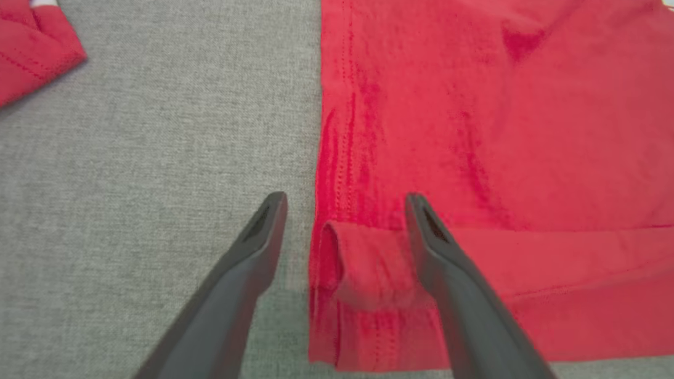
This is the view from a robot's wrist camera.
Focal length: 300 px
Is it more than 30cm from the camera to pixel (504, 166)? no
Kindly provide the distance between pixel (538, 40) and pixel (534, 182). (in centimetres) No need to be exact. Estimated: 10cm.
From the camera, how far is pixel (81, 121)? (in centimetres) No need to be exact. The depth is 12cm.
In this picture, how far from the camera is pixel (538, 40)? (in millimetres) 178mm, roughly.
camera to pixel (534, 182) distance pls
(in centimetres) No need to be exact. Somewhere near 15cm.
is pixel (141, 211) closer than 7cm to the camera no
